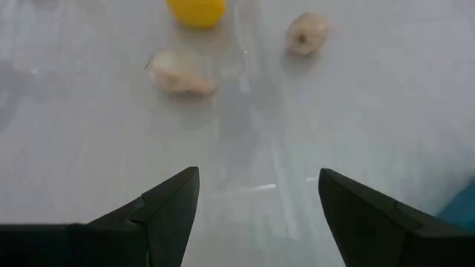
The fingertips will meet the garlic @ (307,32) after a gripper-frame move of 57 mm to the right, 67 mm up and 166 mm forward.
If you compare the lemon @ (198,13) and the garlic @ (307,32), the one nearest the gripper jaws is the garlic.
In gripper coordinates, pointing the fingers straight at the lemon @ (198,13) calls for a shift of 56 mm to the left and 88 mm up.
